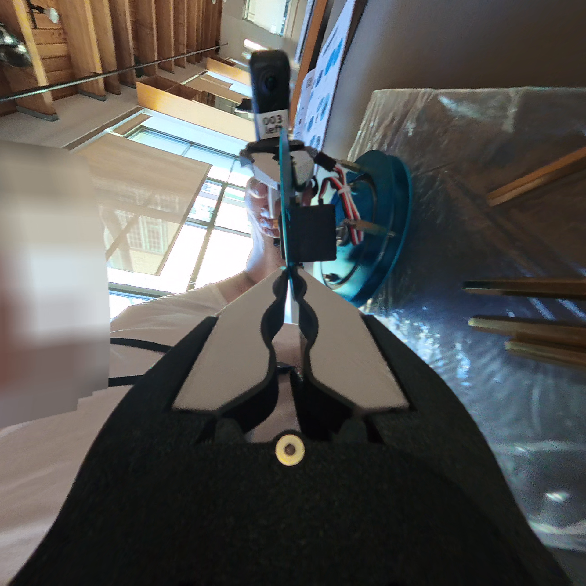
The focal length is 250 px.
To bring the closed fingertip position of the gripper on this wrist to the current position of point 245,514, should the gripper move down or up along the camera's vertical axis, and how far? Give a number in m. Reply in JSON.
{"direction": "down", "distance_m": 0.054}

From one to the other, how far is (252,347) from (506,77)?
0.17m

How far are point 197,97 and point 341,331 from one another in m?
5.92

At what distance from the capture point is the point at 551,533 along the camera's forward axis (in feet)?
0.24

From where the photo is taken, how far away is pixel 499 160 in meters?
0.11

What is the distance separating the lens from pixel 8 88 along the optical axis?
258.9 cm

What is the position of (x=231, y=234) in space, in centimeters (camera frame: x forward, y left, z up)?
(307.7, 76.6, 73.2)

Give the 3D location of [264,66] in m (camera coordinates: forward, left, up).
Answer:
(0.258, 0.030, 0.238)

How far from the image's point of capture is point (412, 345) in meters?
0.14

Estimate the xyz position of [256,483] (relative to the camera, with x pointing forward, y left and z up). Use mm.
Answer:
(47, 7, -36)

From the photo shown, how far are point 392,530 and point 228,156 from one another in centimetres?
545.6

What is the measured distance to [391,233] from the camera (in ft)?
0.47

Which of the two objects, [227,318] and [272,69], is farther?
[272,69]

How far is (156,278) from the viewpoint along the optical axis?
2.20 meters

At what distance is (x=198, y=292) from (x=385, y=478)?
469 mm

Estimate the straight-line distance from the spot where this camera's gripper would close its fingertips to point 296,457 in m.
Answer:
0.11

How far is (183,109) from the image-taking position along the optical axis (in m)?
4.06

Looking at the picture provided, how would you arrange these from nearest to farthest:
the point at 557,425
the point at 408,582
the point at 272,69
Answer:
the point at 408,582 < the point at 557,425 < the point at 272,69

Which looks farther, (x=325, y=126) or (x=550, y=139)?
(x=325, y=126)

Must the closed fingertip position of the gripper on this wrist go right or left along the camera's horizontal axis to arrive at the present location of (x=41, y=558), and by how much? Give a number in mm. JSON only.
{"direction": "left", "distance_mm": 41}

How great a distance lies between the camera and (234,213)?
11.221 ft

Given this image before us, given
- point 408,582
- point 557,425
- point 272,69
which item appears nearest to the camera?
point 408,582

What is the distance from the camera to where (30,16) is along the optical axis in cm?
267.1

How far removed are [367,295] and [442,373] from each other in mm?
63

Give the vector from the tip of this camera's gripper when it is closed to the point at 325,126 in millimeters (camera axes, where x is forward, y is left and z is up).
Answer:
(243, -54, 253)

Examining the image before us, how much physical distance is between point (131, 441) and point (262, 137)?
351mm

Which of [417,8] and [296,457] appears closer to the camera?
[296,457]
